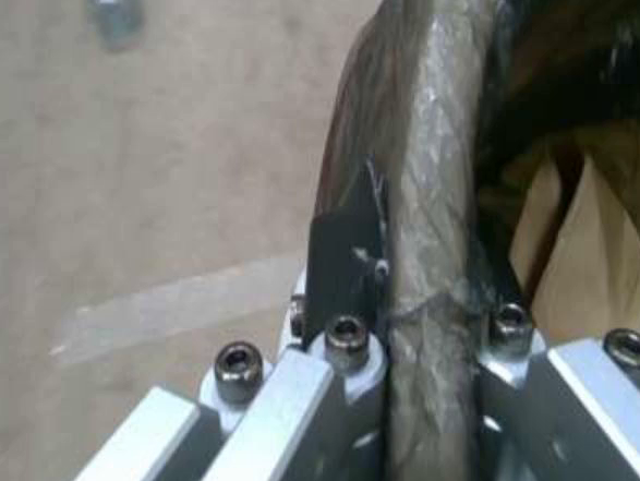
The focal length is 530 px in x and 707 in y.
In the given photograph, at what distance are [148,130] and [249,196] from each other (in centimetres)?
14.5

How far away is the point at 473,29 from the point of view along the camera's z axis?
0.358 feet

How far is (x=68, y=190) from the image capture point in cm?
59.8

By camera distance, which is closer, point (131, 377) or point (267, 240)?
point (131, 377)

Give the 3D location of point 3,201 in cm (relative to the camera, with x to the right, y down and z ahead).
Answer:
(-35.1, -3.3, 58.9)

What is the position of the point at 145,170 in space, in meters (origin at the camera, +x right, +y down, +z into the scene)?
(-0.201, -0.061, 0.612)

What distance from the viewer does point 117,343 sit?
1.720 feet

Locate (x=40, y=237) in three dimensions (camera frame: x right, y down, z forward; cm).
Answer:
(-29.9, -0.3, 57.1)

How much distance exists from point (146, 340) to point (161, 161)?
169 mm

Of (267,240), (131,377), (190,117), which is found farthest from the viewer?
(190,117)

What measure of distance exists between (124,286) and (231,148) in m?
0.171

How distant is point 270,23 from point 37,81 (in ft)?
1.008

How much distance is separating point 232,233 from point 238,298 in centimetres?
6.0

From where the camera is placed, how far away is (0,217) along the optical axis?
1.899 ft

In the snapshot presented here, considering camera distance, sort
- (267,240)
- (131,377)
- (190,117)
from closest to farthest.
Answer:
(131,377), (267,240), (190,117)

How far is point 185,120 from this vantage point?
0.646 meters

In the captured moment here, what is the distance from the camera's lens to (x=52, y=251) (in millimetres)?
564

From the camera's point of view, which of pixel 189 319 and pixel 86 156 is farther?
pixel 86 156

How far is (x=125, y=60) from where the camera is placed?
2.269ft

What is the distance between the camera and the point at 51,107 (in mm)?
652

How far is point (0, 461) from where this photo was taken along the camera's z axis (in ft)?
1.556

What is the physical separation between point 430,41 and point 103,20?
2.193 feet

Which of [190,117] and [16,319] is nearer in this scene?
[16,319]
